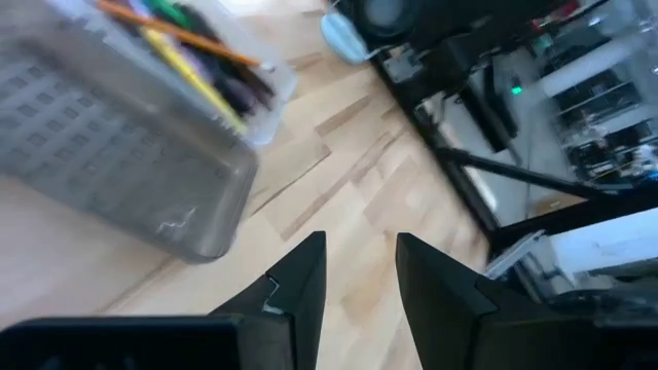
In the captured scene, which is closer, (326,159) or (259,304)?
(259,304)

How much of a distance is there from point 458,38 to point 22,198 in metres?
0.60

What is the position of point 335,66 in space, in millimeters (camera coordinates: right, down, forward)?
(7, -206, 557)

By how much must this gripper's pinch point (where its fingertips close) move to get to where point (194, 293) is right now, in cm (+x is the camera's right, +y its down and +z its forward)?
(-12.0, 6.5, 15.6)

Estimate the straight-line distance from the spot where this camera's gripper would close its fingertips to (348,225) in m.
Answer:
0.32

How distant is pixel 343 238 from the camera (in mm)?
412

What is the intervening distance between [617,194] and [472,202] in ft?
0.78

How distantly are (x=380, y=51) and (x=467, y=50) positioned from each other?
0.534ft

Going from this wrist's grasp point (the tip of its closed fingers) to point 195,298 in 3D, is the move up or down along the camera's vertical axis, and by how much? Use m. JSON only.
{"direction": "down", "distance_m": 0.069}

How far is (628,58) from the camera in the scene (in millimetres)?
3815

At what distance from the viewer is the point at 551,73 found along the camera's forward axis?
167.59 inches

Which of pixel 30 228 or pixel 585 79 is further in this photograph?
pixel 585 79

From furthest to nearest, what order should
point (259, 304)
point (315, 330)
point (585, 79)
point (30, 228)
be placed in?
point (585, 79), point (30, 228), point (315, 330), point (259, 304)

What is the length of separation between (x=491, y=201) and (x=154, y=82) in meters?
0.72

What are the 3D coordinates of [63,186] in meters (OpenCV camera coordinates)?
(-0.187, -0.002, 0.229)

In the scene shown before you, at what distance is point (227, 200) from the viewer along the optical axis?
0.32 m

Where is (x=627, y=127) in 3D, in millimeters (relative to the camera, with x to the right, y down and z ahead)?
(3625, -748, 4032)

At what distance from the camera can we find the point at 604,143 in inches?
165.71

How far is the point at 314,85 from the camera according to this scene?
49.4cm

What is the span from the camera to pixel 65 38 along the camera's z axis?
0.879 ft

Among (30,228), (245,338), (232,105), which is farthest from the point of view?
(232,105)

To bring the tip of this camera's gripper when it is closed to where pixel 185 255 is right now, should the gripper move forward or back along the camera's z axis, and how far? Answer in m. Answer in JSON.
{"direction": "forward", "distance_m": 0.162}

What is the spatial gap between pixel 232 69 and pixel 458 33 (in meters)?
0.41

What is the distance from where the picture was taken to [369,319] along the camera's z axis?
1.274ft

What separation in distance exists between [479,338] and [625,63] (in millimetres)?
5306

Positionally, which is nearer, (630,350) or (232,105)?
(630,350)

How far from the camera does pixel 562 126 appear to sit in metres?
4.38
